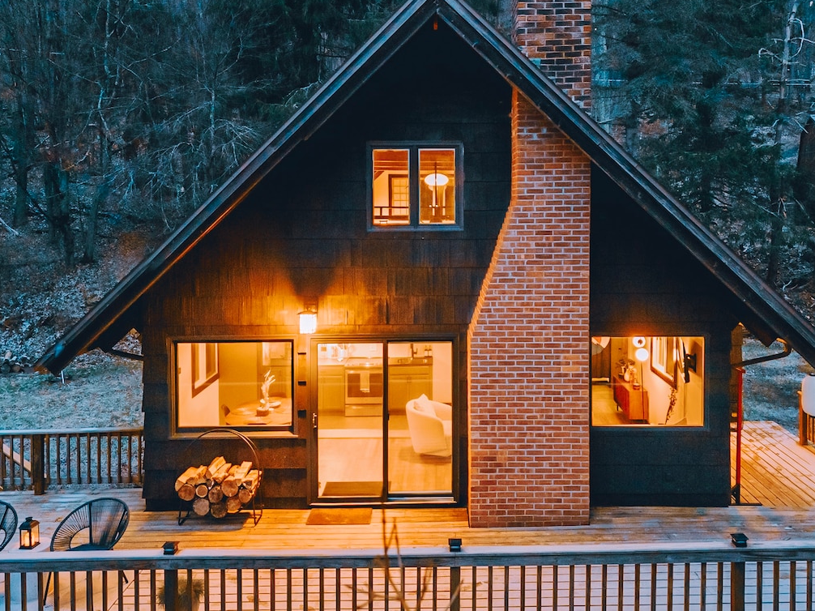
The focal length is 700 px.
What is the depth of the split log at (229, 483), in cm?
786.3
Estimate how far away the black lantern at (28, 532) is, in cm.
661.3
